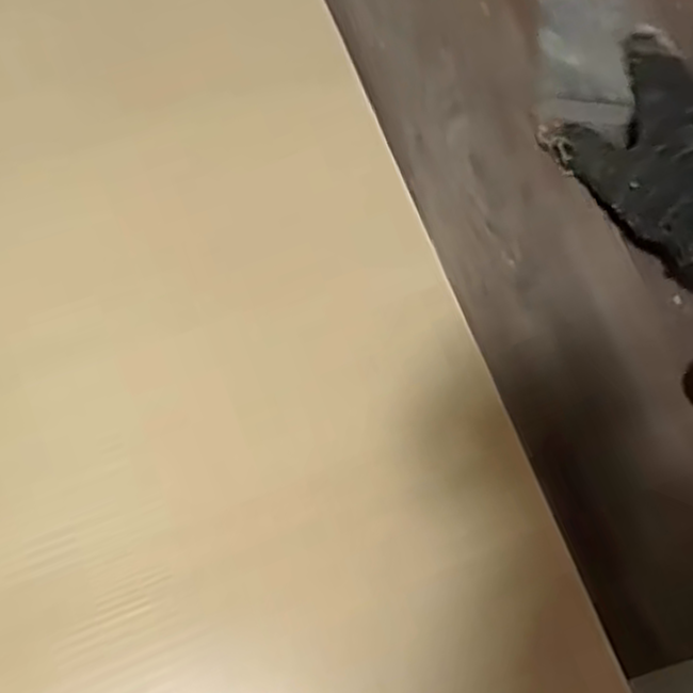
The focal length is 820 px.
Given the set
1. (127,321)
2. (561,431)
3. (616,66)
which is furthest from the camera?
(127,321)

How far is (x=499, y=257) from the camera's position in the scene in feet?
1.50

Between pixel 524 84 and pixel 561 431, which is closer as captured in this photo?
pixel 561 431

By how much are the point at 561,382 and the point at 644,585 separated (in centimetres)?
10.5

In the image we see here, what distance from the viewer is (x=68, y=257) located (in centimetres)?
71.4

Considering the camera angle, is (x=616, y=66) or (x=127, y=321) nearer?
(x=616, y=66)

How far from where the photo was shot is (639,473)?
1.379 feet

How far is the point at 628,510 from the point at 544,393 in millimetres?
69

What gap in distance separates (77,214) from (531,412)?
456 millimetres

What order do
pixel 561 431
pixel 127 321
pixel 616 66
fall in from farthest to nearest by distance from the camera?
pixel 127 321
pixel 616 66
pixel 561 431

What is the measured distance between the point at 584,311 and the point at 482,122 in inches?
5.43

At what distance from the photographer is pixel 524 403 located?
1.400 ft

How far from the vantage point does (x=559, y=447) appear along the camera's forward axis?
0.42 metres

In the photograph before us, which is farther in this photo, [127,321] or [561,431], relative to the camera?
[127,321]

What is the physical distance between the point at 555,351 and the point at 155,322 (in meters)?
0.43

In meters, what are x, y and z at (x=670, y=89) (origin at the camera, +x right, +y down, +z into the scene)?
(0.192, -0.154, 0.465)

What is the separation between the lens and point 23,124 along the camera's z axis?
2.136 ft

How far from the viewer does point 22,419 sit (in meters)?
0.72

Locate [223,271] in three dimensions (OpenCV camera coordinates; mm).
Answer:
(-115, -74, 766)

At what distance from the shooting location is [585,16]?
494 mm

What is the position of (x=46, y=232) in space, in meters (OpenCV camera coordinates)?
(-0.257, -0.100, 0.698)

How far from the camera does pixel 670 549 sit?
405mm

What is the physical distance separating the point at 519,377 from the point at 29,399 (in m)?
0.47
